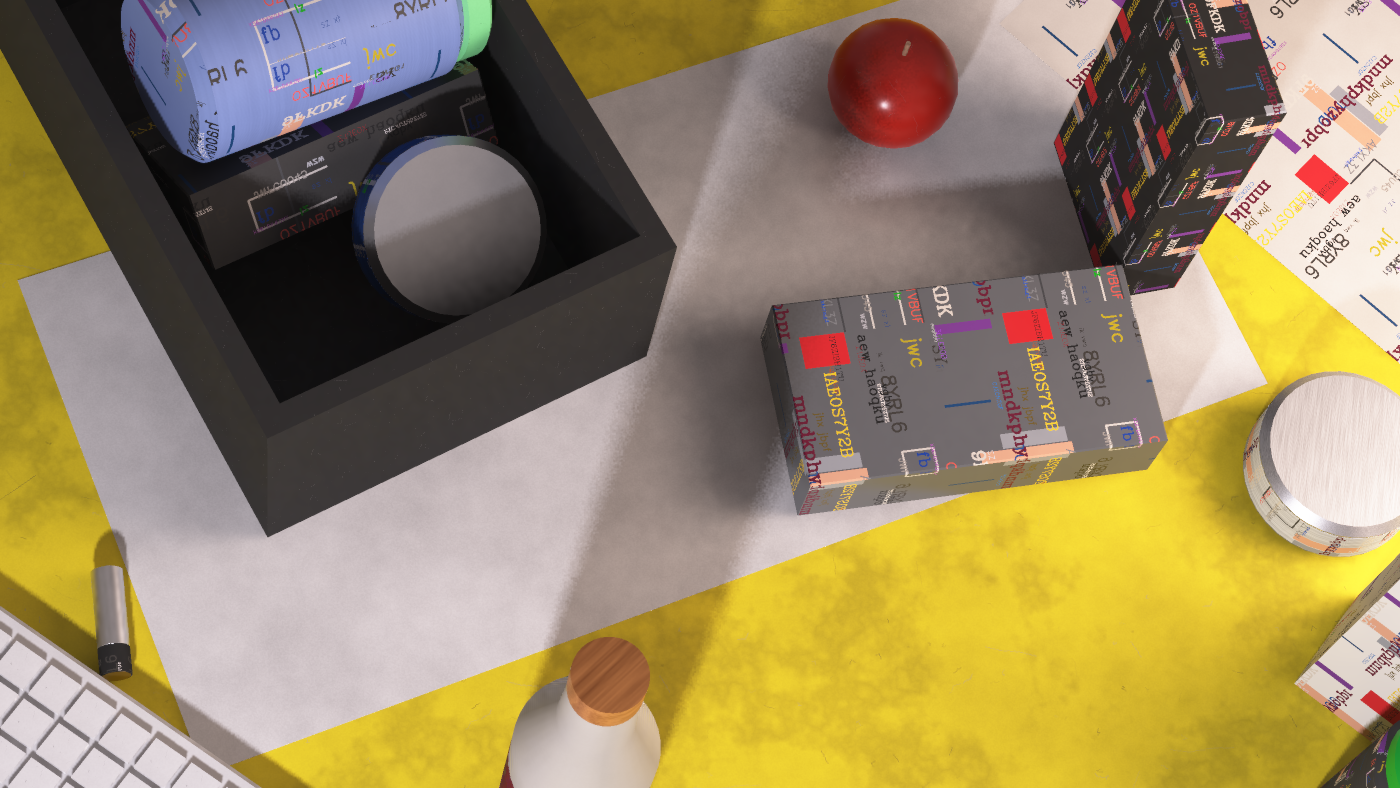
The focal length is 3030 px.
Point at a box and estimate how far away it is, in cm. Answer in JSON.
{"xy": [1166, 133], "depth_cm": 136.8}
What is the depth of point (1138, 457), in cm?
143.3
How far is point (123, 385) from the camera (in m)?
1.402
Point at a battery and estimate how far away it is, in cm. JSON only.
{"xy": [111, 623], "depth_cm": 134.3}
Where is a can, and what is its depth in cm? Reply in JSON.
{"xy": [1328, 464], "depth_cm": 142.8}
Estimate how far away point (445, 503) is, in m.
1.400
